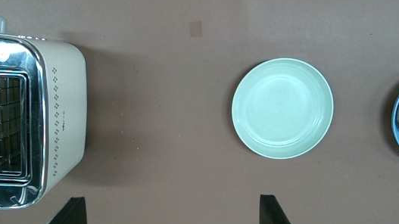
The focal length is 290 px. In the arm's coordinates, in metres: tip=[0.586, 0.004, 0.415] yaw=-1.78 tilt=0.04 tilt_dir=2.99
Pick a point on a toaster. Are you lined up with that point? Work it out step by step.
Toaster: pixel (54, 119)
Spot straight below the gripper: (187, 96)
Error right in the picture ~ -0.193 m
Error up in the picture ~ -0.008 m
Picture right, in the arm's axes = (cos(yaw), sin(yaw)) = (cos(-1.78), sin(-1.78)) = (-0.208, -0.978)
Picture up, in the arm's axes = (-sin(yaw), cos(yaw)) = (0.978, -0.208)
Move = error right * picture right + error up * picture up = -0.193 * (-0.208, -0.978) + (-0.008) * (0.978, -0.208) = (0.032, 0.190) m
New position = tip + move = (0.586, 0.004) + (0.032, 0.190) = (0.618, 0.194) m
Length of the move = sqrt(0.032**2 + 0.190**2) = 0.193 m
Lined up (within 0.02 m)? 0.193 >= 0.02, so no
